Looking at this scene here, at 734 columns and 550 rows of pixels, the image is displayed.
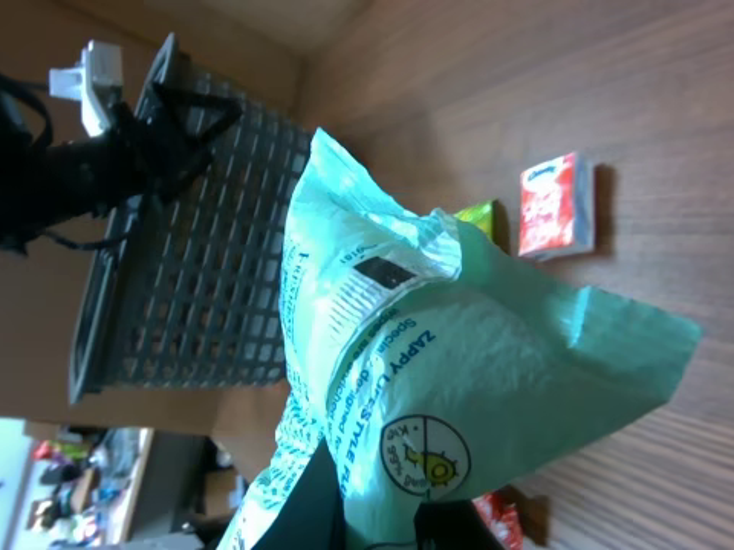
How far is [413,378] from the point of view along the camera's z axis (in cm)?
7.3

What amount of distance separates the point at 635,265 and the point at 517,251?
108mm

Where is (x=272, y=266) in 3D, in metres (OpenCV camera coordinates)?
(-0.119, -0.011, 0.639)

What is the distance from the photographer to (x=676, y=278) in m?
0.310

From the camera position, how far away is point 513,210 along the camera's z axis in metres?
0.445

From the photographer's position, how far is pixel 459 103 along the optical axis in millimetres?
551

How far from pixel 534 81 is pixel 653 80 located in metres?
0.122

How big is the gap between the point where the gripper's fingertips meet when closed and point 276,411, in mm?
696

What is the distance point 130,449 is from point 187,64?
173.8cm

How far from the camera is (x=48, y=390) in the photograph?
2.743ft

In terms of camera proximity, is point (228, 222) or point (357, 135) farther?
point (357, 135)

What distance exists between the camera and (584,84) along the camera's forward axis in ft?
1.347

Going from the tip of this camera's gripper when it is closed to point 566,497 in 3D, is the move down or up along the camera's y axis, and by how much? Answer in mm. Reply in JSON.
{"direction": "down", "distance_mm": 120}

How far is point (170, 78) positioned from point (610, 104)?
17.33 inches

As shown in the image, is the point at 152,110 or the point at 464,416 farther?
the point at 152,110

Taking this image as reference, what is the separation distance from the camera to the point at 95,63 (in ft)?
1.376

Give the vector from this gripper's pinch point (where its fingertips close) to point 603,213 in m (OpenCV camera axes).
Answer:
(0.175, -0.081, 0.271)

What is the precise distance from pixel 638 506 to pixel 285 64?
0.978m

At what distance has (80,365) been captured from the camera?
1.880ft

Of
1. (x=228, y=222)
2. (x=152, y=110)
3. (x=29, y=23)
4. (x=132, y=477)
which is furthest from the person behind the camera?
(x=132, y=477)

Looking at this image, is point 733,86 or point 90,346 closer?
point 733,86

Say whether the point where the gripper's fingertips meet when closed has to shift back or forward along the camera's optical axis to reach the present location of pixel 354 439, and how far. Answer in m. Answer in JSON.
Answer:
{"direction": "back", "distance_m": 0.021}

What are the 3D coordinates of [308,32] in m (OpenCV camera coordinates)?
(-0.111, -0.462, 0.944)

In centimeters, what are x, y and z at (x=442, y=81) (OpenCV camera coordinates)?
(9.1, -23.1, 58.7)

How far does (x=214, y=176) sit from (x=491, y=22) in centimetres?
35.5

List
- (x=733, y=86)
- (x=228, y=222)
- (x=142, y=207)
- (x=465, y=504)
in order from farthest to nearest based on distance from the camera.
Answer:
(x=228, y=222)
(x=142, y=207)
(x=733, y=86)
(x=465, y=504)

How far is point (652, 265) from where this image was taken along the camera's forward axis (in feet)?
1.067
